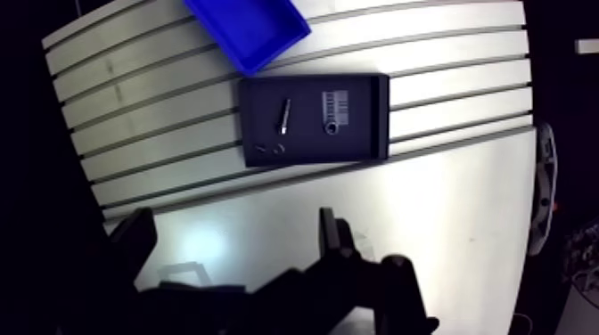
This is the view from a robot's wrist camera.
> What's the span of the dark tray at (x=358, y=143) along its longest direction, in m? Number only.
0.208
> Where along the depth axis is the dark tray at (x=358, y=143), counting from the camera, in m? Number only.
0.505
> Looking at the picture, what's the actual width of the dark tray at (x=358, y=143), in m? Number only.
0.127
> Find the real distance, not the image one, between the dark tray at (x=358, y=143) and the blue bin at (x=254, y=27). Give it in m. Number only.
0.229
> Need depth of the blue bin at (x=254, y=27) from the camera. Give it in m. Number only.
0.444
